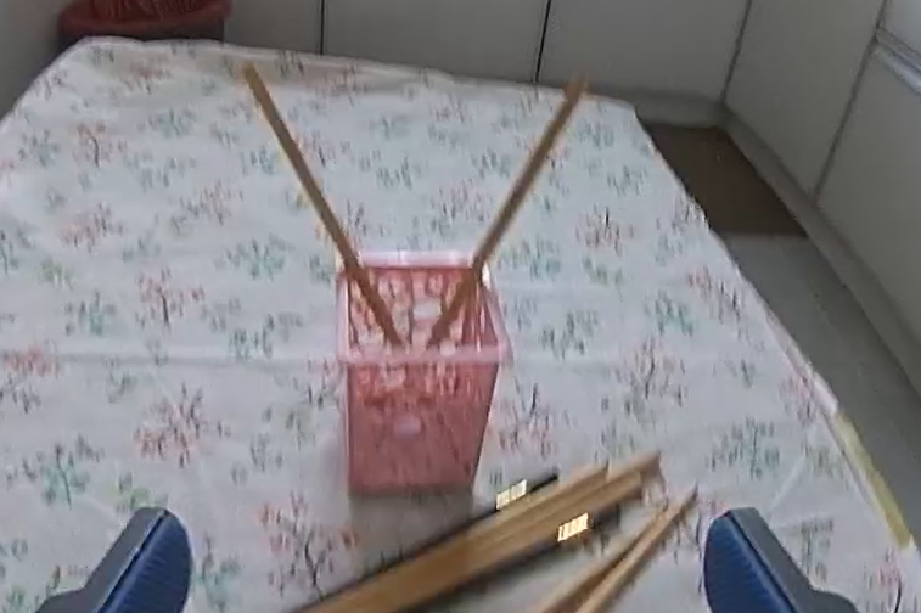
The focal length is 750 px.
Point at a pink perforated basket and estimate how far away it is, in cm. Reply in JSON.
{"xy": [413, 404], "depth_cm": 33.9}
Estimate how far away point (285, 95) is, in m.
0.691
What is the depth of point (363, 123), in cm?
66.5
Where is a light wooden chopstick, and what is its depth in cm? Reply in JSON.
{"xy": [371, 294], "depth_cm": 36.1}
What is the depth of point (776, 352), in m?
0.491
